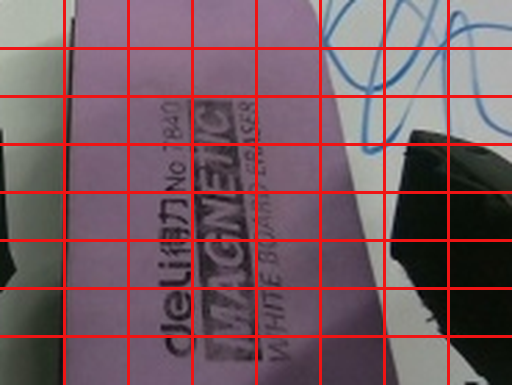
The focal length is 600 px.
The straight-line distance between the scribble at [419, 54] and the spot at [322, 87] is 0.063 meters.
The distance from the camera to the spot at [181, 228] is 0.087 meters.
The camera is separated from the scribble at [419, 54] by 0.170 meters.
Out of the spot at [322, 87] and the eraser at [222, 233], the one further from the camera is the spot at [322, 87].
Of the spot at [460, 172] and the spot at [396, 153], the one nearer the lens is the spot at [460, 172].
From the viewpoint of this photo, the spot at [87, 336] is 0.077 meters away.
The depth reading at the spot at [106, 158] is 0.090 meters.
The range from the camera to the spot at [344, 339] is 0.086 meters.
